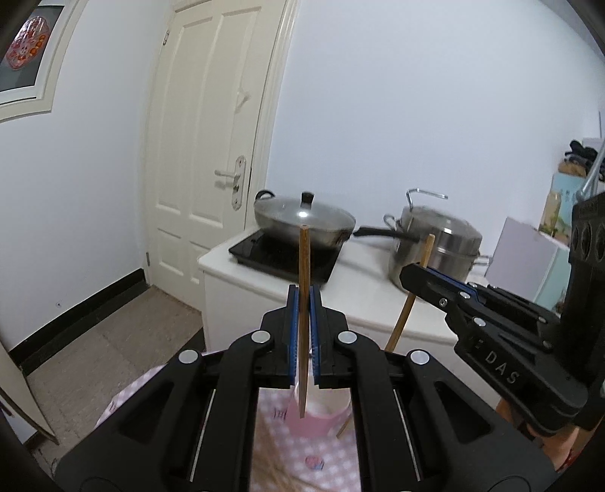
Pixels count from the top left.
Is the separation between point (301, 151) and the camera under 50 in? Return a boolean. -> True
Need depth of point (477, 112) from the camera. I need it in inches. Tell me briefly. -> Roughly 25.9 in.
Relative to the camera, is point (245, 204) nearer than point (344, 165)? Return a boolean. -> False
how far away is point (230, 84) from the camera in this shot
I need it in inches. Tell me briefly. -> Maybe 35.7 in.
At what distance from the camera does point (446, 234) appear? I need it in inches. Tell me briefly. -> Estimated at 20.6 in.
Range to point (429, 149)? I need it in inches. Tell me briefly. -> Close to 30.5 in.
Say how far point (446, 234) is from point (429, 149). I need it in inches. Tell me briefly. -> Looks like 17.0 in.
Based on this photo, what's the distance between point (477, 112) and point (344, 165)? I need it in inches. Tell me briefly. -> Roughly 25.0 in.
